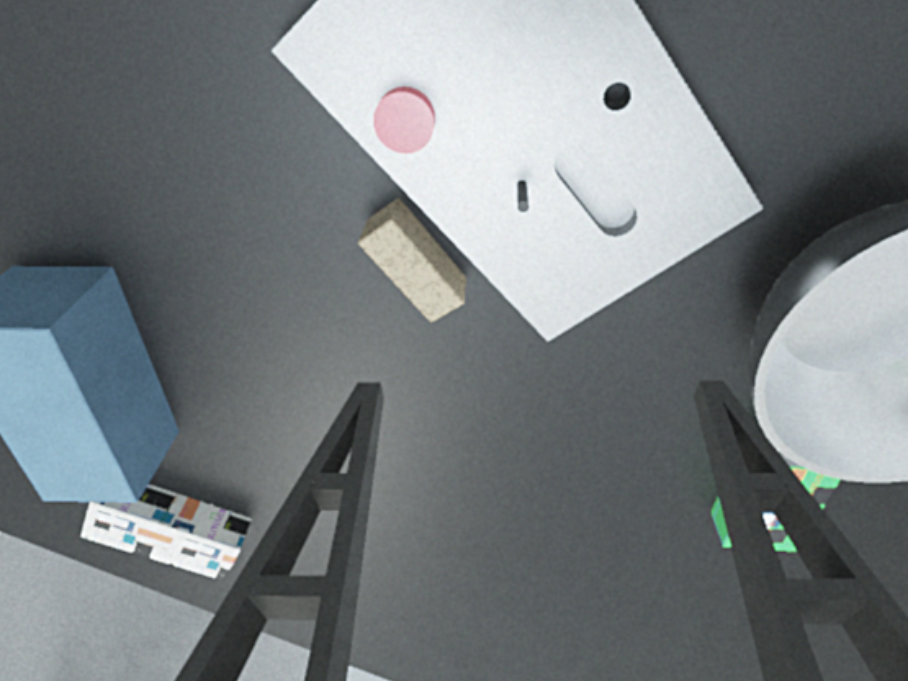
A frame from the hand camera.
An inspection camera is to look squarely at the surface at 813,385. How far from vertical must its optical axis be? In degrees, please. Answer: About 54 deg.
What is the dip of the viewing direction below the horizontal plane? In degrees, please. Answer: About 53 deg.
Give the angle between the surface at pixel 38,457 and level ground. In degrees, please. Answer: About 0 deg.
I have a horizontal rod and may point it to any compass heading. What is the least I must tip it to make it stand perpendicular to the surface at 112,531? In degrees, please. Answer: About 90 deg.
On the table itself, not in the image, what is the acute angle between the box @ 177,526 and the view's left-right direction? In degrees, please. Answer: About 27 deg.
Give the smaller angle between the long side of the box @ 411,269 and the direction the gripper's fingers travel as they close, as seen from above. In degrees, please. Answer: About 56 deg.
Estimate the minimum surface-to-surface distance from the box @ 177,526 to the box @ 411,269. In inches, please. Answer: About 9 in.
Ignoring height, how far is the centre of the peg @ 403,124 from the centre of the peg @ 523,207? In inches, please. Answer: About 2 in.
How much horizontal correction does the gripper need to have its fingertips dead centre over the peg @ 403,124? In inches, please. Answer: About 2 in.
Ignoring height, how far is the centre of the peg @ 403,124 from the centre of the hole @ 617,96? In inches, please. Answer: About 3 in.
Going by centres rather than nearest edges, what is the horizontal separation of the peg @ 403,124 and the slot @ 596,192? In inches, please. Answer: About 3 in.
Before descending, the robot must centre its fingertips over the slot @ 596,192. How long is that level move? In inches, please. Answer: About 2 in.
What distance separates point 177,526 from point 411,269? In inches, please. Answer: About 10 in.
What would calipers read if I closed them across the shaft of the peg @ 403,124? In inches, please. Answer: About 1 in.
